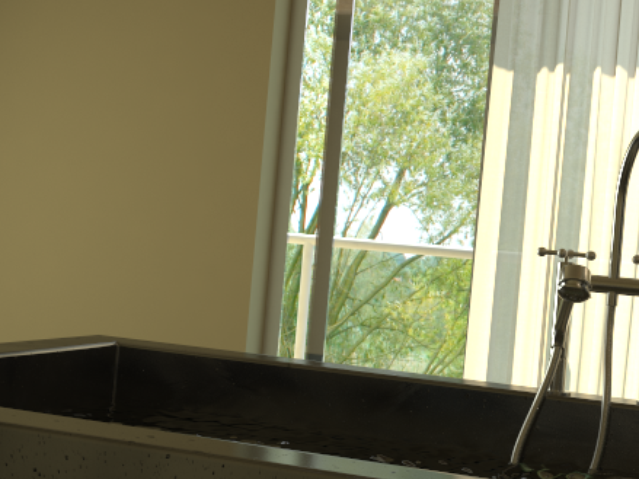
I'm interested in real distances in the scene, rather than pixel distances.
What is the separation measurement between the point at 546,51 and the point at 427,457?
2.53 metres

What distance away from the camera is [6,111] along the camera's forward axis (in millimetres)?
5153

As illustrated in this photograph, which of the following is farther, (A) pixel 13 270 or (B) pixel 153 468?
(A) pixel 13 270

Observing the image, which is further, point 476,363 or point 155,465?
point 476,363

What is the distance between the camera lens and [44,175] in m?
5.09

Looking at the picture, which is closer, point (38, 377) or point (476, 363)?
point (38, 377)

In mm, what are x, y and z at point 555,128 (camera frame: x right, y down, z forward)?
(802, -376, 4384)

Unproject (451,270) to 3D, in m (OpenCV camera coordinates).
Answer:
(0.48, 0.11, 4.69)

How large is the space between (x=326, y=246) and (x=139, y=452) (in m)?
3.51

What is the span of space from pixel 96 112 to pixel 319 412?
2942 mm

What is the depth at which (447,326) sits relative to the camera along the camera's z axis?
15.4 feet

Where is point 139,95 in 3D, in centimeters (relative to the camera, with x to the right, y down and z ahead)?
(-69, -55, 496)

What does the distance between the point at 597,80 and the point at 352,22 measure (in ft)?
3.28

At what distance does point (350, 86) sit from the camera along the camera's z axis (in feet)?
15.9

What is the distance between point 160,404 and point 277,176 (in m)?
2.56

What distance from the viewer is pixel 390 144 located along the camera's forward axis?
4.78 meters

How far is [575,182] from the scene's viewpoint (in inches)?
171

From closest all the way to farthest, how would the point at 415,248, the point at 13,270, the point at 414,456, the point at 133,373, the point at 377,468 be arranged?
the point at 377,468, the point at 414,456, the point at 133,373, the point at 415,248, the point at 13,270

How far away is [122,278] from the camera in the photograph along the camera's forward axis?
4.96 m

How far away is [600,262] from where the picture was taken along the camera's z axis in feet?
14.2

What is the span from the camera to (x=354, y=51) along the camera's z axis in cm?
484

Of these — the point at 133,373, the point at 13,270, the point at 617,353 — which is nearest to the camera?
the point at 133,373

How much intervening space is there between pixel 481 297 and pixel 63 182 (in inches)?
68.1
